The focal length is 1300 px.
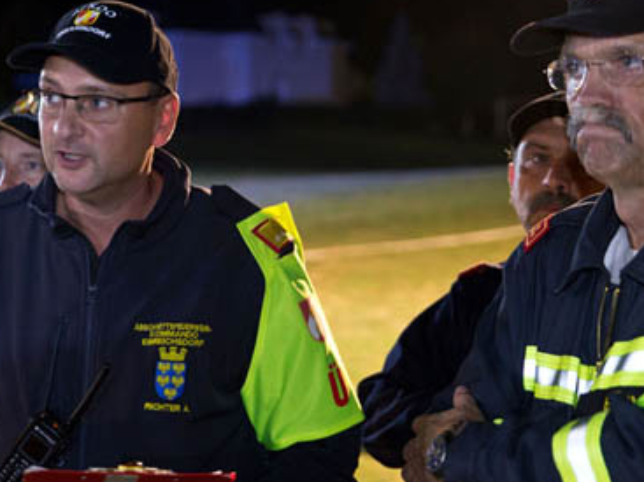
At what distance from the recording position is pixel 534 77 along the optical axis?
68.3m

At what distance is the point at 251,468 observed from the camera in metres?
3.49

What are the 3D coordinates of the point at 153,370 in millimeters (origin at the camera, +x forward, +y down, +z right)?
(3366, 338, -439)

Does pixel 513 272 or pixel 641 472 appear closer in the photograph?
pixel 641 472

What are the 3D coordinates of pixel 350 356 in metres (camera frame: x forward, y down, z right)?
(12.33, 1.10, 0.27)

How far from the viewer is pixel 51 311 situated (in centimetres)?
339

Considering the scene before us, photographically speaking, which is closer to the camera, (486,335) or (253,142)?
(486,335)

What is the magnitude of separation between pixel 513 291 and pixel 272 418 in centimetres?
74

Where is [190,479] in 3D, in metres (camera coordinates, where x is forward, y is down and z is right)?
(2.92, 0.54, -0.30)

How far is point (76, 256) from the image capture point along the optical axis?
3.43 meters

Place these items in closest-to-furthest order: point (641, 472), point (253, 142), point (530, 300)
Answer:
point (641, 472)
point (530, 300)
point (253, 142)

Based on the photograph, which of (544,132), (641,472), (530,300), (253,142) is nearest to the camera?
(641,472)

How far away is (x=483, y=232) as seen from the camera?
22.8 metres

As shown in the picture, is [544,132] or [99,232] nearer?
[99,232]

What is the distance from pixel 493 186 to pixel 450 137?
22.3 metres

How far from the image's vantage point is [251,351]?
11.4 feet

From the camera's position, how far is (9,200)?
3621 mm

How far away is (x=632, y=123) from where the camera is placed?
300cm

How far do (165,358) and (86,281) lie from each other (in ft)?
0.96

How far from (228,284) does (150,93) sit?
0.58m

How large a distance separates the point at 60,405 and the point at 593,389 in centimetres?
136

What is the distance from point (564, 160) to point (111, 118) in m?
1.75

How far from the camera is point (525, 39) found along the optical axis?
333 centimetres
